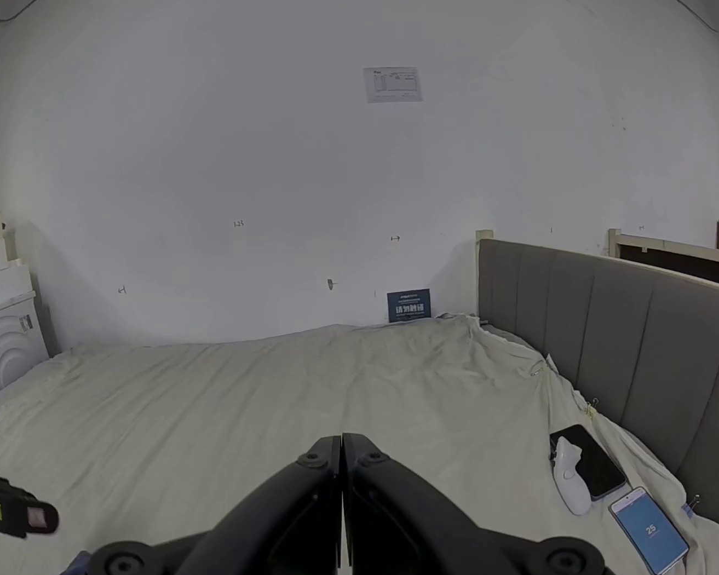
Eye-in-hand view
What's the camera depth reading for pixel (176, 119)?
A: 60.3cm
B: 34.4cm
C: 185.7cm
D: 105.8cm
D
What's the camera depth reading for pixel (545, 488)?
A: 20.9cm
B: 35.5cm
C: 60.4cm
B
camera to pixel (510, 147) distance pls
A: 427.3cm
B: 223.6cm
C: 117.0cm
C
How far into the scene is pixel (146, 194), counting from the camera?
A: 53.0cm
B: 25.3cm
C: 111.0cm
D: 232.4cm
C
